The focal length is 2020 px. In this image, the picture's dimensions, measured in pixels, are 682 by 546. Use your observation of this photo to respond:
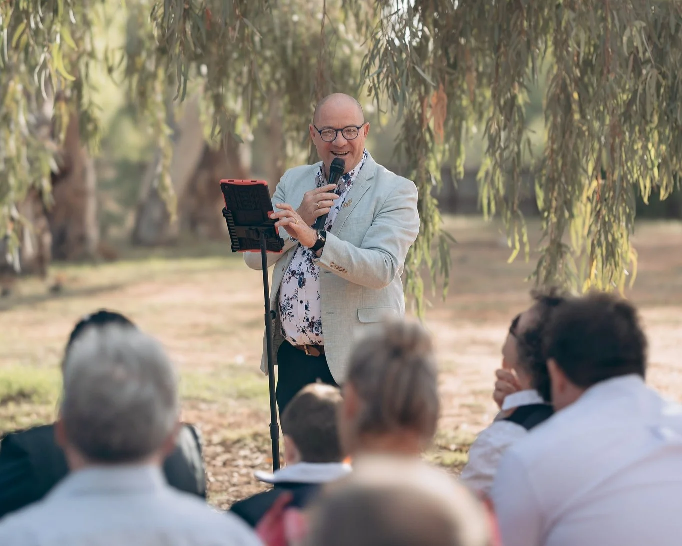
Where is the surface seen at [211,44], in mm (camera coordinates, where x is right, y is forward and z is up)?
(-839, 13023, 1473)

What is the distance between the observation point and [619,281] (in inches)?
407

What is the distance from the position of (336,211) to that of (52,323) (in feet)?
59.4

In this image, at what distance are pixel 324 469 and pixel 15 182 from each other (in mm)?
11362

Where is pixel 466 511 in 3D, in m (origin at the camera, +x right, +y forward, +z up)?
(0.18, 2.85, -0.34)

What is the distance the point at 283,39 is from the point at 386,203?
22.3ft

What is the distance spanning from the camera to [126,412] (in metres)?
3.72

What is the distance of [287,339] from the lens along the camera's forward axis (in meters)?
8.45

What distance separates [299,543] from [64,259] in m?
38.2

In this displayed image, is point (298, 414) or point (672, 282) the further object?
point (672, 282)

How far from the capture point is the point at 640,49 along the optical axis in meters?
9.22

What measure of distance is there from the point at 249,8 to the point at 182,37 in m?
1.01

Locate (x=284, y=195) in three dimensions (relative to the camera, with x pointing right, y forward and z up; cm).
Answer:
(-25, 882, 34)

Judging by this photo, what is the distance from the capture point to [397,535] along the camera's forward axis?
2705 millimetres

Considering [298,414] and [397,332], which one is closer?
[397,332]

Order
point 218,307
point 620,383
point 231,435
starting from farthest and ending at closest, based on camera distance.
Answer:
point 218,307, point 231,435, point 620,383

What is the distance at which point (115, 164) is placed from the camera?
217 feet

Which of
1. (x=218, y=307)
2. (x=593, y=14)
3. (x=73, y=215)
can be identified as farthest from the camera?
(x=73, y=215)

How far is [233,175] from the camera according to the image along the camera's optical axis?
47.2 meters

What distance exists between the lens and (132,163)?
6500 cm

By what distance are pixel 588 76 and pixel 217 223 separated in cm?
4312

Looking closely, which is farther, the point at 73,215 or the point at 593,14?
the point at 73,215

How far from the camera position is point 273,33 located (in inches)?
580
